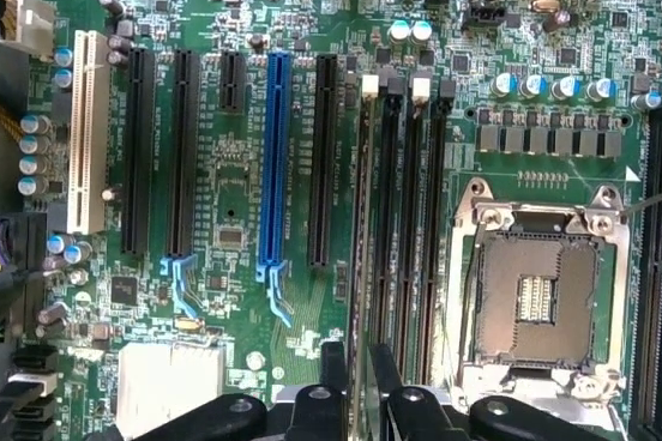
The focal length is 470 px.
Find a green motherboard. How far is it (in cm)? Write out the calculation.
Pixel: (209, 8)
Opposite edges: (106, 204), (642, 182)
Span in pixels = sqrt((642 - 106)**2 + (204 - 182)**2) = 536 px
Physical span ~ 23.7 cm
Depth = focal length * physical span / span in pixels = 470 * 23.7 / 536 = 20.8 cm
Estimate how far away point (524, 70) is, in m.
0.204
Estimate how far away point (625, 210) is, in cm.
19.7
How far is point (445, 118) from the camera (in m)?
0.200
